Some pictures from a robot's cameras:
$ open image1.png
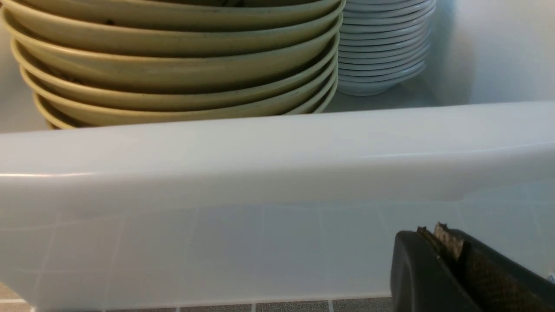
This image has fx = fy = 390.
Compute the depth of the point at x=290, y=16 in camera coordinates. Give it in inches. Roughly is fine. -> 8
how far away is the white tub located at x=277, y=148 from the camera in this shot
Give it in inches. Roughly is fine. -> 5
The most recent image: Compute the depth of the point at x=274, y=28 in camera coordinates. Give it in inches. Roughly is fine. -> 8
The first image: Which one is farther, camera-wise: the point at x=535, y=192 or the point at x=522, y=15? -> point at x=522, y=15
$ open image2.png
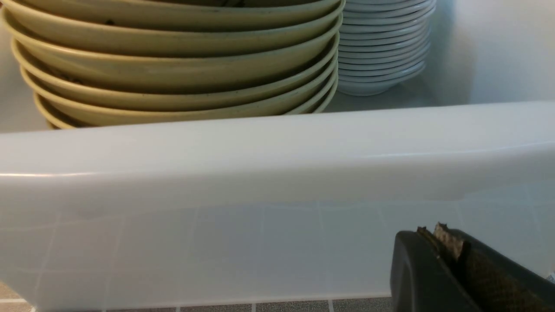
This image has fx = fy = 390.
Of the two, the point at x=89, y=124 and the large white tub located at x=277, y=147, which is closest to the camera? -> large white tub located at x=277, y=147
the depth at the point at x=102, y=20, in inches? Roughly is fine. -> 7
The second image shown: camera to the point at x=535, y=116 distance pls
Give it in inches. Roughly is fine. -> 5
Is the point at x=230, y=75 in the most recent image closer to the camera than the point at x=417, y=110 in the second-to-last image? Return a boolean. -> False
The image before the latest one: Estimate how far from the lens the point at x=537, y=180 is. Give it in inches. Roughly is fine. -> 5
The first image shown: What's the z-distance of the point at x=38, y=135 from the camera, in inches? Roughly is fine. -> 6
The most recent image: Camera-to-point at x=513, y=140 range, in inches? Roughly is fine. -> 5
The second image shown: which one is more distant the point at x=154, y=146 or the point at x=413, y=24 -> point at x=413, y=24
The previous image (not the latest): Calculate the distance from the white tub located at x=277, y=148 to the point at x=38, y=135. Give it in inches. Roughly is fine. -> 3
